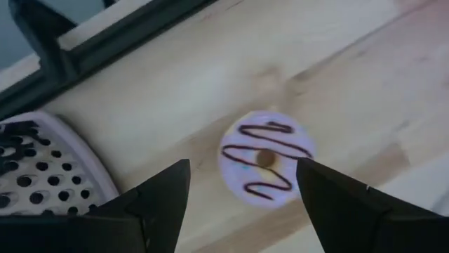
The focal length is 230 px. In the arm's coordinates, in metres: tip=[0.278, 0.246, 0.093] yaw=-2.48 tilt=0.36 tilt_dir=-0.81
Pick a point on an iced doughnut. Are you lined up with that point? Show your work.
Iced doughnut: at (266, 164)
Spot straight below the gripper: (242, 153)
Error right in the image: about 0.020 m
Error up in the image: about -0.008 m
Image right, in the arm's axes = (cos(yaw), sin(yaw)) = (cos(-2.48), sin(-2.48)) = (-0.789, -0.614)
Image up, in the arm's axes = (-sin(yaw), cos(yaw)) = (0.614, -0.789)
Move = error right * image right + error up * image up = 0.020 * (-0.789, -0.614) + (-0.008) * (0.614, -0.789) = (-0.021, -0.006) m
Target = tip + move = (0.278, 0.246) + (-0.021, -0.006) = (0.257, 0.240) m
Length of the move = sqrt((-0.021)^2 + (-0.006)^2) = 0.022 m
Lined up (within 0.02 m)? 0.022 >= 0.02, so no
